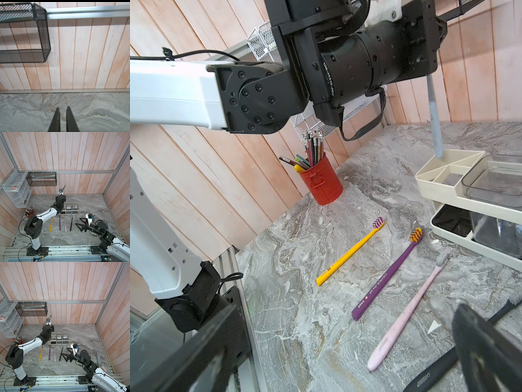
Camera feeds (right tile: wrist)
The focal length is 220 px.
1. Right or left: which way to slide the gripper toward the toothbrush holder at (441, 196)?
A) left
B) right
B) right
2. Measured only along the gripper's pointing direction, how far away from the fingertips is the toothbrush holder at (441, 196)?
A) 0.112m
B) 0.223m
B) 0.223m
